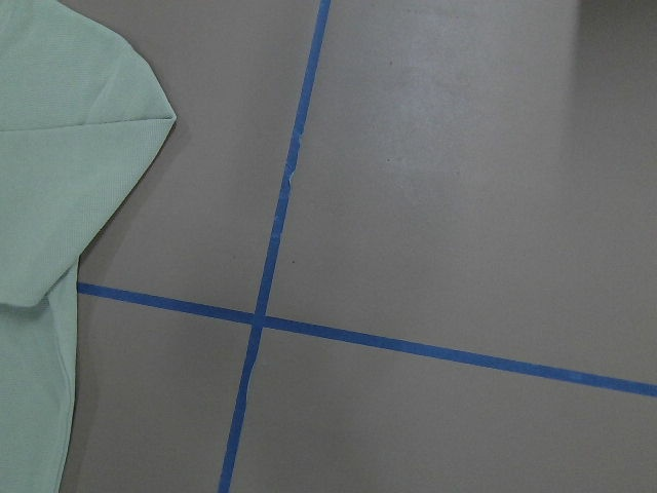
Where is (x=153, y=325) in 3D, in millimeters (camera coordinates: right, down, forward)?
(-159, 72, 428)

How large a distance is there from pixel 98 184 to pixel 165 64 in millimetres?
136

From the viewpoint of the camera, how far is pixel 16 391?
422mm

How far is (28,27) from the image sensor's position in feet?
1.582

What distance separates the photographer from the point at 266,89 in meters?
0.462

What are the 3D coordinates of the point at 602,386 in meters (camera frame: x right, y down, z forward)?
(0.234, 0.122, 0.406)

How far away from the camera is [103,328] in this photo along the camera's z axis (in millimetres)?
430

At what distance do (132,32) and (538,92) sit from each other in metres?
0.404

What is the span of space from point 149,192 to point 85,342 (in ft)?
0.485

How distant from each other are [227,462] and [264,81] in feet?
1.153

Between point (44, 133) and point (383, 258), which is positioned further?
point (44, 133)

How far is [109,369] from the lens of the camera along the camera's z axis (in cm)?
42.3

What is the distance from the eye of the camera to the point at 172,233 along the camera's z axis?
1.450 ft

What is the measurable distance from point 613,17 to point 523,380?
0.359 metres

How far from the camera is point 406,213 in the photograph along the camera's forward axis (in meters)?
0.437

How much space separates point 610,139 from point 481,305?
0.651 feet

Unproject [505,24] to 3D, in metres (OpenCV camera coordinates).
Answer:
(0.172, -0.216, 0.463)

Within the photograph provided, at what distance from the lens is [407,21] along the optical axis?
18.42 inches

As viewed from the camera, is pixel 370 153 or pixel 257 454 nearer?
pixel 257 454

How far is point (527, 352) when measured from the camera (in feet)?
1.355
